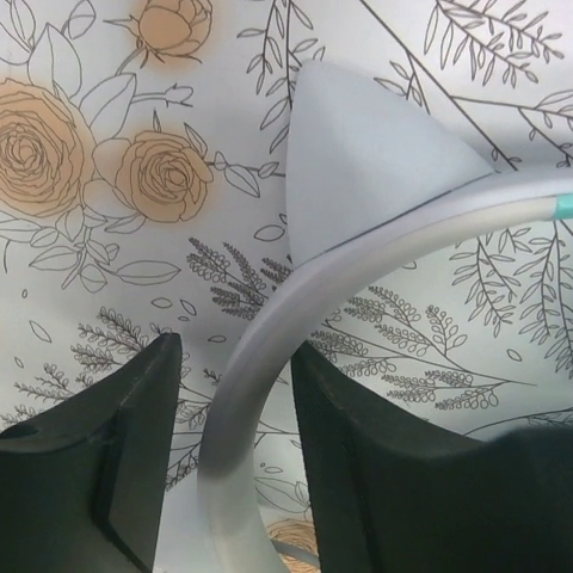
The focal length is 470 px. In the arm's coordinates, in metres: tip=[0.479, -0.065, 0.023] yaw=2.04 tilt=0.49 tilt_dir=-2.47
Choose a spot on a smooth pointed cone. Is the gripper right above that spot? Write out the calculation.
Smooth pointed cone: at (371, 158)
Spot straight below the gripper: (232, 347)
Gap right in the image ≈ 0.033 m
Gap up in the image ≈ 0.062 m
Image right, in the arm's axes = (cos(yaw), sin(yaw)) = (cos(2.04), sin(2.04)) = (-0.452, 0.892)
Image up, in the arm's axes = (-sin(yaw), cos(yaw)) = (-0.892, -0.452)
Move = gap right × image right + gap up × image up = 0.033 × (-0.452, 0.892) + 0.062 × (-0.892, -0.452) = (-0.070, 0.001) m
Target = tip + move = (0.479, -0.065) + (-0.070, 0.001) = (0.409, -0.064) m
Length of the move = √((-0.070)² + 0.001²) = 0.070 m
Lined up (within 0.02 m)? 0.070 ≥ 0.02, so no
